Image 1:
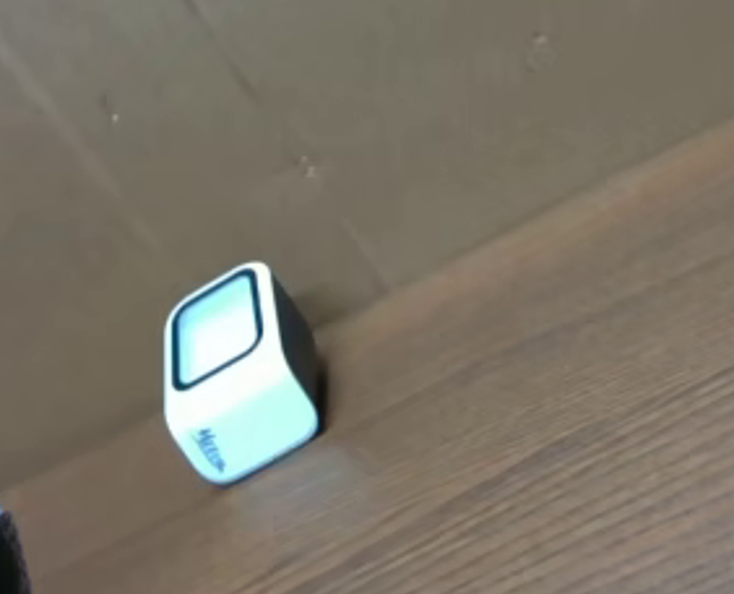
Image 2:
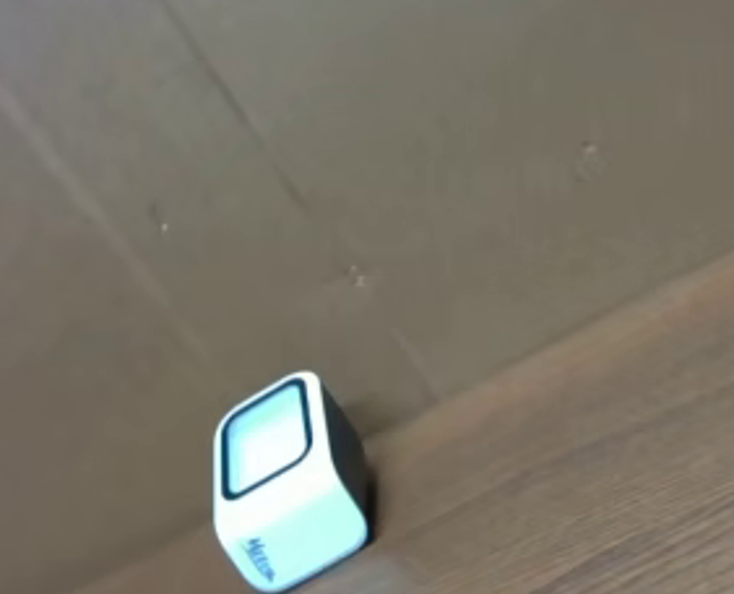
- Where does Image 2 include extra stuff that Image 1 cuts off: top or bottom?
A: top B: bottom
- A: top
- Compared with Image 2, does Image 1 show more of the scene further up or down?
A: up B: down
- B: down
